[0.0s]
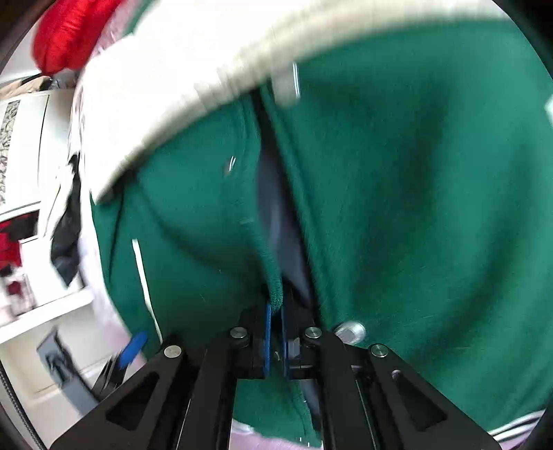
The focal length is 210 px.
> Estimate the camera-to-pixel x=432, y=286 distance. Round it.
9 centimeters
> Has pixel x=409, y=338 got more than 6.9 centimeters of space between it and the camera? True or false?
true
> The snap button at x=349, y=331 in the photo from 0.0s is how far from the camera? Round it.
10 centimeters
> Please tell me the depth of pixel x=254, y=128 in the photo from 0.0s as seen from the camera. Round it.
10 centimeters
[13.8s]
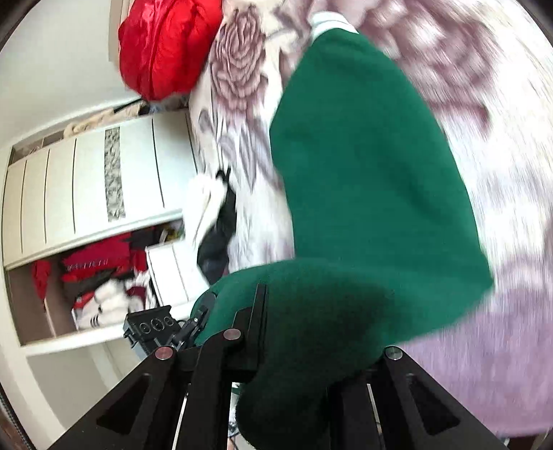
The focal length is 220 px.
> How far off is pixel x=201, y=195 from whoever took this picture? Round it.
93 centimeters
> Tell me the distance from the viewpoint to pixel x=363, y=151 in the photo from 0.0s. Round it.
9 centimeters
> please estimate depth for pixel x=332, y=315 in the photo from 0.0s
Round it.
10 centimeters
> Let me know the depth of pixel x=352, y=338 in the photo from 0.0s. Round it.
10 centimeters
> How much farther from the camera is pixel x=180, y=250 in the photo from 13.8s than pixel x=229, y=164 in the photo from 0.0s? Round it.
144 centimeters
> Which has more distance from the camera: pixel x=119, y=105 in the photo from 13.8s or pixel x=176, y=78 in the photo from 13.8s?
pixel x=119, y=105 in the photo from 13.8s
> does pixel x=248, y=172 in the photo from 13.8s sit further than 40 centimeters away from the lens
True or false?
true
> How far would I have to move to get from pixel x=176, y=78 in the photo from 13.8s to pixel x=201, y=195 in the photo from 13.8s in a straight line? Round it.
60 centimeters
